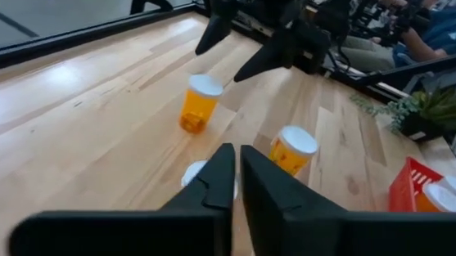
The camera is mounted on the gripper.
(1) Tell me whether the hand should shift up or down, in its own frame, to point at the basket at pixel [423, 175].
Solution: down
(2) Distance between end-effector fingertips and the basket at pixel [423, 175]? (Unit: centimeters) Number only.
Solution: 38.9
